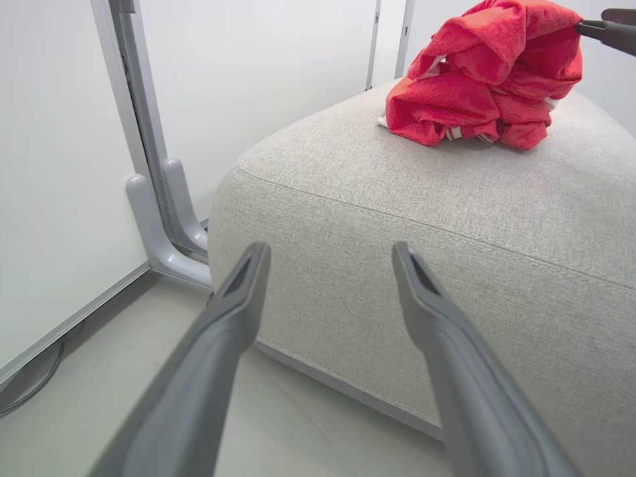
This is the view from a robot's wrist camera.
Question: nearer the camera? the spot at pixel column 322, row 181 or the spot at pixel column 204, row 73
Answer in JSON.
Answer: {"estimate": "spot at pixel column 322, row 181"}

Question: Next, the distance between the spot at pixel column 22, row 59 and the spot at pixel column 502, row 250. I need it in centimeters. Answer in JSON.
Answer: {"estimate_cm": 53.1}

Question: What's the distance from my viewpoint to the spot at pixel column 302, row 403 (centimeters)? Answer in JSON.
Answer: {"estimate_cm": 48.3}

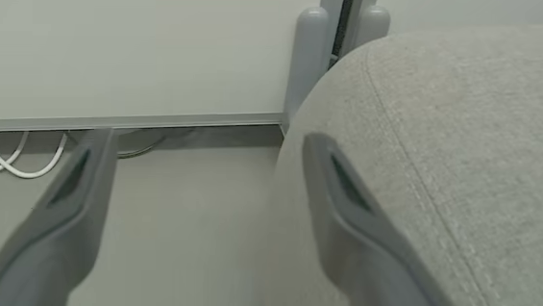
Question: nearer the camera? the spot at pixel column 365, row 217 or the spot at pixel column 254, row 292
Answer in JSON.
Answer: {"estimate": "spot at pixel column 365, row 217"}

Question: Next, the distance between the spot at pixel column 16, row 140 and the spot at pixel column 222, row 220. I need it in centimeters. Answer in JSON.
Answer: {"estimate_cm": 33.5}

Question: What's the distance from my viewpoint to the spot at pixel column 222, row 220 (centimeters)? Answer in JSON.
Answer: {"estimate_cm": 61.5}

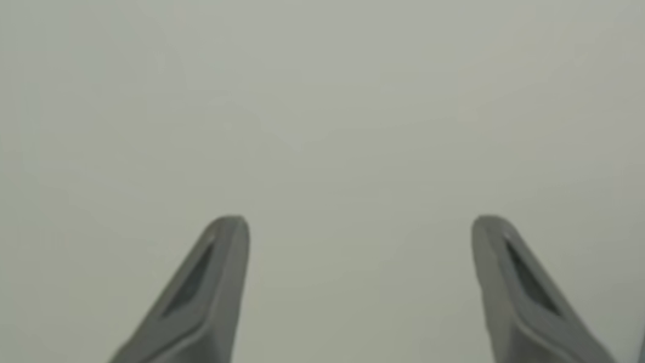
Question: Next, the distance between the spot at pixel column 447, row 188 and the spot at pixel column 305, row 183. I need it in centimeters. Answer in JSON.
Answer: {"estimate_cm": 15.2}

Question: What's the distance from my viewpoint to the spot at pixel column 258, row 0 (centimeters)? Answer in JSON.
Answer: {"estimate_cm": 52.9}

